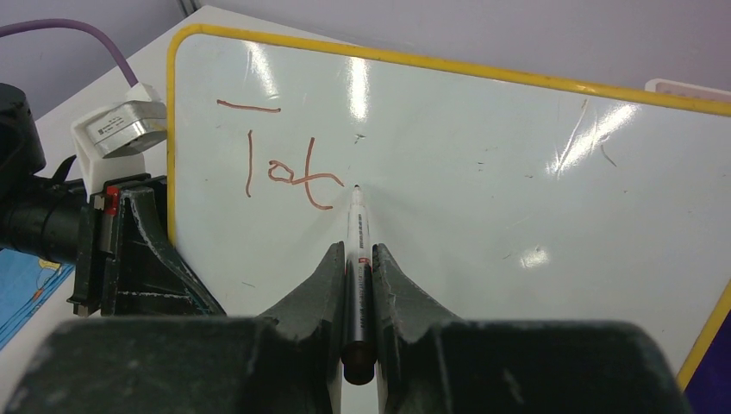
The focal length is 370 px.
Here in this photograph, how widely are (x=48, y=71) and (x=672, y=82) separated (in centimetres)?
89.3

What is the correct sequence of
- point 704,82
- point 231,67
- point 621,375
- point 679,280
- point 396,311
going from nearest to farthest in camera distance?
point 621,375 < point 396,311 < point 679,280 < point 231,67 < point 704,82

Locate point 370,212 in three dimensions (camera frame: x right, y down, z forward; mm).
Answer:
(4, 3, 232)

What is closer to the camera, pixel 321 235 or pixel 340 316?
pixel 340 316

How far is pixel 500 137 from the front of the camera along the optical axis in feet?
0.663

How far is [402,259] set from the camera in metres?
0.232

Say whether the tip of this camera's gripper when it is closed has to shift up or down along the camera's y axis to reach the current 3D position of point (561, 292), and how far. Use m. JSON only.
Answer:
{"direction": "down", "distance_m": 0.031}

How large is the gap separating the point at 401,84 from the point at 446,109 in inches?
1.15

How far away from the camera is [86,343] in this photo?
0.033 meters

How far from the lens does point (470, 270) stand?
8.73 inches

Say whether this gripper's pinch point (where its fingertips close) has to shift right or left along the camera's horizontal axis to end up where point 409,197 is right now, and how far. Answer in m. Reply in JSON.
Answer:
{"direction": "right", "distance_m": 0.029}

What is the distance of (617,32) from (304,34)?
1.571 feet

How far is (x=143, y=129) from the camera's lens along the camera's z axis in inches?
9.53

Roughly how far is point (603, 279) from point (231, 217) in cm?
23.5

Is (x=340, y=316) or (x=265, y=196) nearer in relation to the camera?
(x=340, y=316)

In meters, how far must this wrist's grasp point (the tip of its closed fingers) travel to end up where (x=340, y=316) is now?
0.050

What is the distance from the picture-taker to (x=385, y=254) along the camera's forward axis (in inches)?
4.96

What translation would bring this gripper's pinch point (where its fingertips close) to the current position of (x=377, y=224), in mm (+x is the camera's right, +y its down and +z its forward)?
(10, -7, 83)

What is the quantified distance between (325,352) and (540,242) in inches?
6.93

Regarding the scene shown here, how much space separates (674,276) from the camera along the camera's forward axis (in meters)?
0.193

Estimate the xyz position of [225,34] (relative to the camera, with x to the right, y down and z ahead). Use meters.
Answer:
(-0.085, -0.107, 0.227)

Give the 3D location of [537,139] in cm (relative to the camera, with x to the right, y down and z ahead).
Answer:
(9.2, -3.7, 19.7)

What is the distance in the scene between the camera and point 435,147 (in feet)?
0.697

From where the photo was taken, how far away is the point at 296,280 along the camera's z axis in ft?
0.854

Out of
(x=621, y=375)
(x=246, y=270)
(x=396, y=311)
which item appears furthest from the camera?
(x=246, y=270)

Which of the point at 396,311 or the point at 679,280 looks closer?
the point at 396,311

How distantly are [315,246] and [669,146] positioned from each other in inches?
7.95
